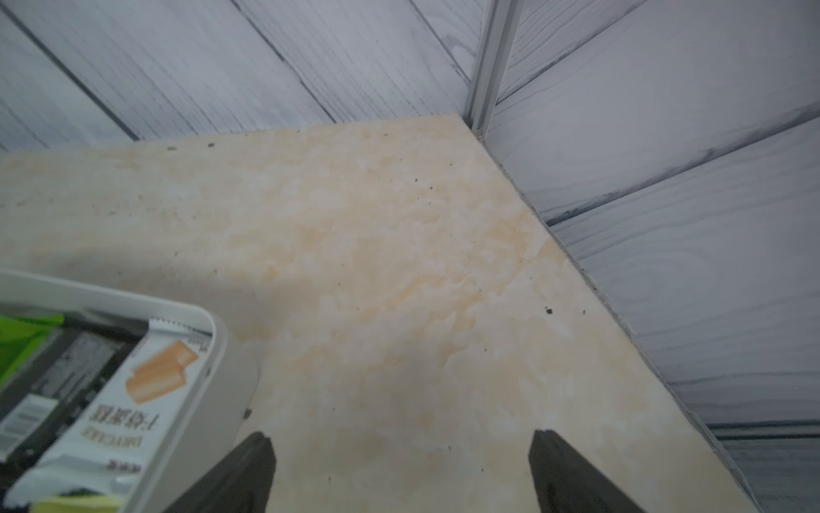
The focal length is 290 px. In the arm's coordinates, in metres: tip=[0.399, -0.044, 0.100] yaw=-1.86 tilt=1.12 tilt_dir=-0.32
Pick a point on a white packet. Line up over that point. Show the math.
White packet: pixel (134, 390)
Where the gripper would land: (395, 462)
Gap right in the image: about -0.131 m
Gap up in the image: about 0.023 m
Image right, in the arm's axes = (cos(yaw), sin(yaw)) = (cos(-1.86), sin(-1.86)) = (-0.285, -0.958)
Image up, in the arm's axes = (-sin(yaw), cos(yaw)) = (0.958, -0.285)
Move = gap right * image right + gap up * image up = -0.131 * (-0.285, -0.958) + 0.023 * (0.958, -0.285) = (0.059, 0.119) m
Goal = tip + move = (0.399, -0.044) + (0.059, 0.119) = (0.458, 0.075) m
Distance to move = sqrt(0.059^2 + 0.119^2) = 0.133 m
Lined up already (within 0.02 m)? 0.133 >= 0.02, so no
